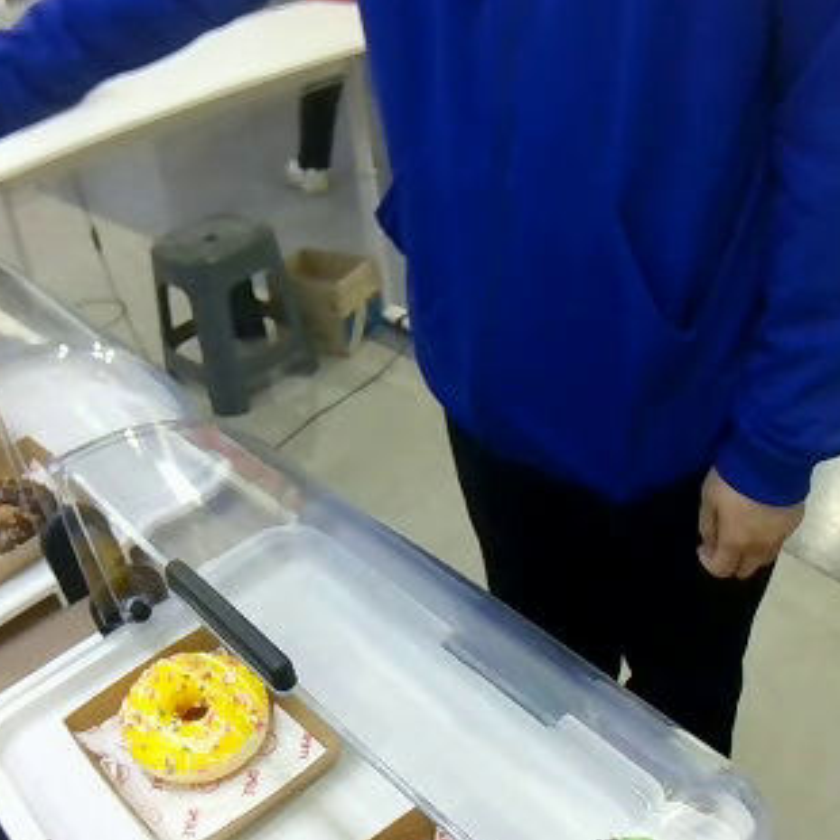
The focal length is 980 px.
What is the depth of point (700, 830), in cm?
36.9
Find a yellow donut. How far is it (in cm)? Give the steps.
Position in the image: (196, 714)
Endpoints: (120, 718), (269, 718)
Span in pixels = 269 - 120 = 149 px
Physical span: about 9.5 cm
Distance from the camera = focal length * physical span / span in pixels = 980 * 9.5 / 149 = 62.5 cm
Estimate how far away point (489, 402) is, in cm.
80.9
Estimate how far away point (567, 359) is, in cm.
70.4
